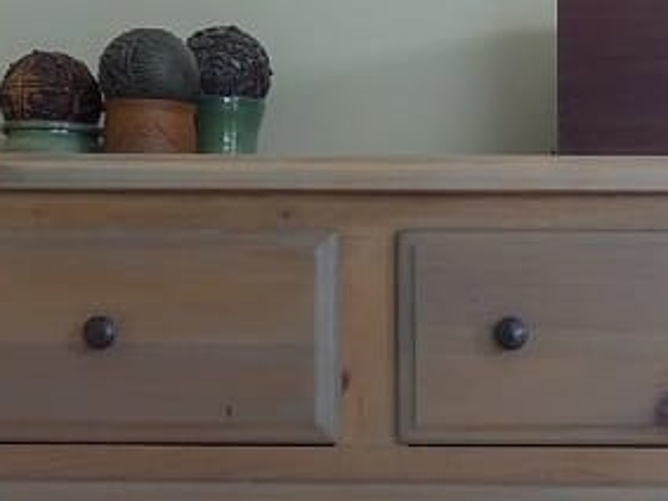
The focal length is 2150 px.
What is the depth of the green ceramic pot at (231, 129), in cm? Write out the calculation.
Edges: (197, 120), (263, 120)
True size ~ 6.5 cm
Size in the image = 263 - 197 = 66 px
Depth = focal length * true size / size in the image = 2150 * 6.5 / 66 = 211.7 cm
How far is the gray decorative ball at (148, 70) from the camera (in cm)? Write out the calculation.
Edges: (97, 70), (197, 70)
True size ~ 9.5 cm
Size in the image = 197 - 97 = 100 px
Depth = focal length * true size / size in the image = 2150 * 9.5 / 100 = 204.2 cm
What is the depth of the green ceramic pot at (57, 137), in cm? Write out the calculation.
Edges: (1, 135), (100, 138)
True size ~ 9.6 cm
Size in the image = sqrt((100 - 1)**2 + (138 - 135)**2) = 99 px
Depth = focal length * true size / size in the image = 2150 * 9.6 / 99 = 208.5 cm
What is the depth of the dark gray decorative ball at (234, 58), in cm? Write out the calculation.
Edges: (194, 61), (271, 61)
True size ~ 7.5 cm
Size in the image = 271 - 194 = 77 px
Depth = focal length * true size / size in the image = 2150 * 7.5 / 77 = 209.4 cm
